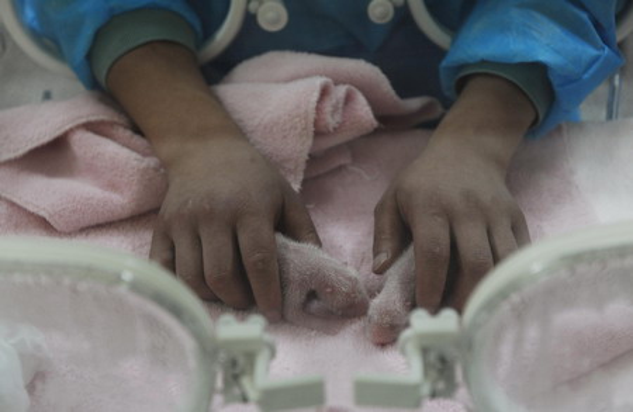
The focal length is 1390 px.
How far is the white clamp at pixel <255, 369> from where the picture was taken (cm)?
73.0 cm
